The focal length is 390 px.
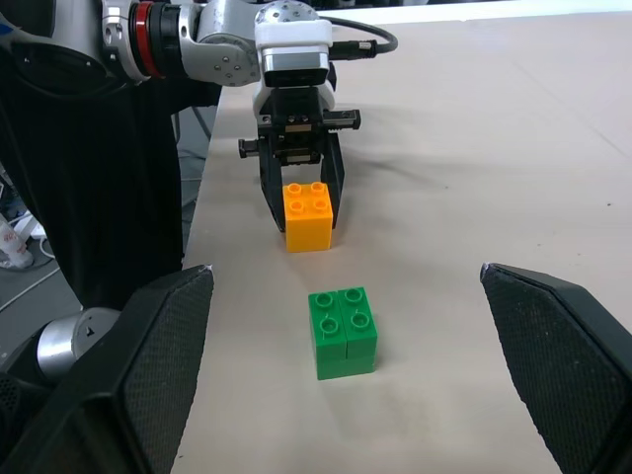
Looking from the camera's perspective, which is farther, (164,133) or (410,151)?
(164,133)

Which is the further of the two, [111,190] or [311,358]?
[111,190]

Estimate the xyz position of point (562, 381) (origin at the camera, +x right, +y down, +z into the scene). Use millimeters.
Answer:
(46, 26, 70)

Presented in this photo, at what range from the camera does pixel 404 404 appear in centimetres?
19.6

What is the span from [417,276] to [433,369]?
65 mm

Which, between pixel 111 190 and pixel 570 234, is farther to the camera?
pixel 111 190

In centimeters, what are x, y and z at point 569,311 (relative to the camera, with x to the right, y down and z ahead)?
(4.7, 1.4, 7.0)

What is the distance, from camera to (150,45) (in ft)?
0.961

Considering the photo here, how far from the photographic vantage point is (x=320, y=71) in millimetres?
246

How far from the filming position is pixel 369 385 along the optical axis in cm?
20.4

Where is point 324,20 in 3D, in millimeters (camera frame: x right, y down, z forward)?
(9, -134, 240)

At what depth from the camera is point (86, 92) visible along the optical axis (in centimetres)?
31.3

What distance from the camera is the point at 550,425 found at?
0.240 ft

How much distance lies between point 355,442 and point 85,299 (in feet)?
2.560

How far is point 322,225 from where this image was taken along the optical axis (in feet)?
0.847

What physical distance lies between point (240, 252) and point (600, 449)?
23.8cm

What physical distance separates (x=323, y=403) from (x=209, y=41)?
0.259 meters

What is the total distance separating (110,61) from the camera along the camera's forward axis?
296 millimetres

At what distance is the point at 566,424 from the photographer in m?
0.069

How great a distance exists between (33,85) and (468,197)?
348mm

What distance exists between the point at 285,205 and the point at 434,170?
15.3 centimetres

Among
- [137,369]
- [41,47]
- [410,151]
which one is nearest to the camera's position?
[137,369]

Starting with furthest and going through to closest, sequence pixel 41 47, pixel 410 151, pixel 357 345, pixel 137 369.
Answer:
pixel 410 151, pixel 41 47, pixel 357 345, pixel 137 369
